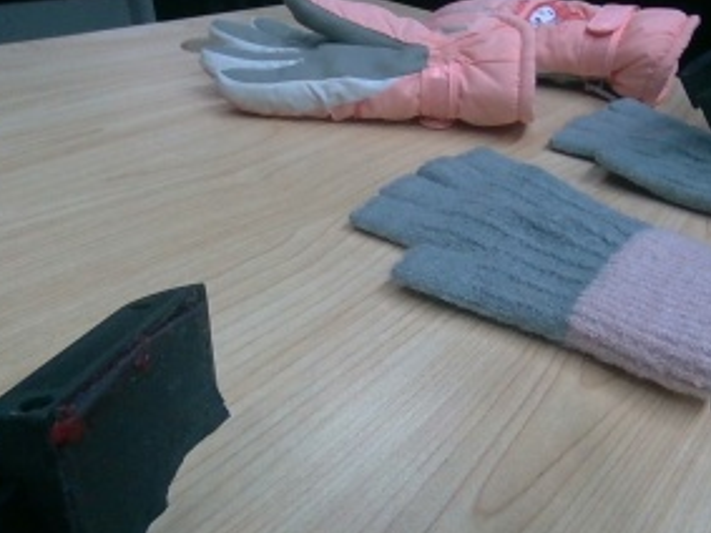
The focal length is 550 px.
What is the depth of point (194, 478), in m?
0.14
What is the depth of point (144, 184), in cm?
25.3
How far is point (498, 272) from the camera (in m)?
0.20
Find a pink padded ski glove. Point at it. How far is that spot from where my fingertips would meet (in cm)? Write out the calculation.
Where the fingertips would meet: pixel (461, 328), depth: about 11.4 cm
Pink padded ski glove: pixel (373, 69), depth: about 31.4 cm
Forward = object depth - fingertip depth = 31.4 - 11.4 = 20.0 cm
Right of the fingertips: about -3.4 cm
Down from the fingertips: about -13.6 cm
Distance = sqrt(forward^2 + right^2 + down^2) = sqrt(20.0^2 + (-3.4)^2 + (-13.6)^2) = 24.4 cm
